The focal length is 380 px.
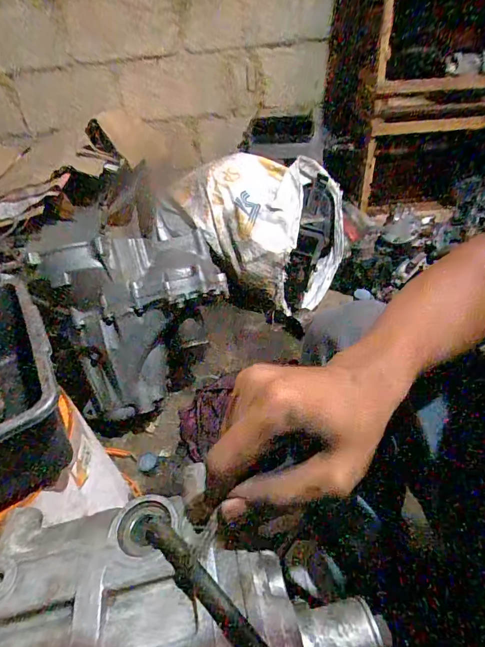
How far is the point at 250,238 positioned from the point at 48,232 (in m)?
0.601

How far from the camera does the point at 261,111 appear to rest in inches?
49.65

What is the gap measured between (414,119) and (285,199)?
53.6 centimetres

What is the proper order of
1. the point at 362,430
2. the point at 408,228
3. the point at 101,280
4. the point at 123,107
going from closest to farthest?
1. the point at 362,430
2. the point at 101,280
3. the point at 408,228
4. the point at 123,107

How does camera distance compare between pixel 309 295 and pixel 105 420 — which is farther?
pixel 309 295

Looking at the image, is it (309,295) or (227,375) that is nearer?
(227,375)

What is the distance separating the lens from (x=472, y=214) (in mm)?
1191

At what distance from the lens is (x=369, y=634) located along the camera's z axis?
8.52 inches

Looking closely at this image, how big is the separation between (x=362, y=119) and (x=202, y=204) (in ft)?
1.828

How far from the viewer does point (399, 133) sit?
1.286m

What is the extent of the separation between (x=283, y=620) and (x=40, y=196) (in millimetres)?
1176

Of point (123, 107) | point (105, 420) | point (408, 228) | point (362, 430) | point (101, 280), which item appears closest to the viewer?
point (362, 430)

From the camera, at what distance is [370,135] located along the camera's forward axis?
1266 millimetres

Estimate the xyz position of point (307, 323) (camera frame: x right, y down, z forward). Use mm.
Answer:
(186, -1, 1097)

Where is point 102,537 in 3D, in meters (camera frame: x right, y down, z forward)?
(-0.083, 0.127, 0.226)

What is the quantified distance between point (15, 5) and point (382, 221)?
1300mm

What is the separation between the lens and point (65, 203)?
112.1 cm

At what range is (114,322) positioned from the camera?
2.621 ft

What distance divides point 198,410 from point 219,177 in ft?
2.214

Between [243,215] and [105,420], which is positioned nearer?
[105,420]

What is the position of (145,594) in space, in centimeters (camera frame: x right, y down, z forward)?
(-5.3, 14.8, 20.8)

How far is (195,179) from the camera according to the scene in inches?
45.97

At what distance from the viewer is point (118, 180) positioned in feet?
3.939
